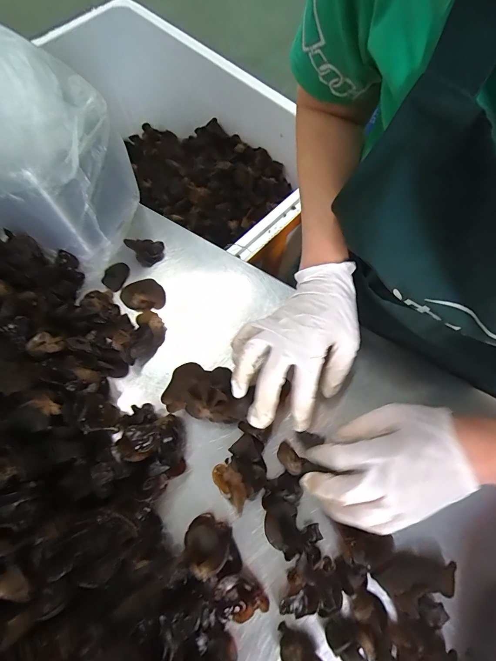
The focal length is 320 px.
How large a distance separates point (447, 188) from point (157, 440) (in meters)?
0.30

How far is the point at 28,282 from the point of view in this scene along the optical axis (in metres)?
0.35

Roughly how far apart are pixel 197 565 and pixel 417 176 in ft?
1.09

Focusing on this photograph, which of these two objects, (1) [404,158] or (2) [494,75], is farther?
(1) [404,158]

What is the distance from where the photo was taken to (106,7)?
0.55m

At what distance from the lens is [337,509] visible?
258 mm

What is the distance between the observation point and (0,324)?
0.31 meters

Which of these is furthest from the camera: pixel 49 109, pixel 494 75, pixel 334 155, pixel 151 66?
pixel 151 66

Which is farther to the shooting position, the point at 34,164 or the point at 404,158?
the point at 34,164

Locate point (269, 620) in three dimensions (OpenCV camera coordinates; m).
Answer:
(0.018, 0.244, 0.271)

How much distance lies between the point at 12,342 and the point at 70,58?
57.1cm

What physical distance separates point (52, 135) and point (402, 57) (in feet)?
0.86

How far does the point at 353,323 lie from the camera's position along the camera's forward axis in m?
0.32

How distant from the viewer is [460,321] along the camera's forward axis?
246mm

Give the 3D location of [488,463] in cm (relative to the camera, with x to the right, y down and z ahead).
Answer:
(18.0, 9.9, 24.1)

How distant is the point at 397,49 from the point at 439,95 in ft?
0.12

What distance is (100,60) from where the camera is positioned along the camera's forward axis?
637 millimetres

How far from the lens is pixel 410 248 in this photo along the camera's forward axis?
0.23 metres

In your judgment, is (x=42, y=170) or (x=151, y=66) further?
(x=151, y=66)

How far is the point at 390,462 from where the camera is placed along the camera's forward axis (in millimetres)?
243

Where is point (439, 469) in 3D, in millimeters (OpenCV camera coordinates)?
(142, 103, 239)

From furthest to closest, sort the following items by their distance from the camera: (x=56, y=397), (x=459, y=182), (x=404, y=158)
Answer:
(x=56, y=397) > (x=404, y=158) > (x=459, y=182)

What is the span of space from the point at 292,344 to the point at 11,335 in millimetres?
269
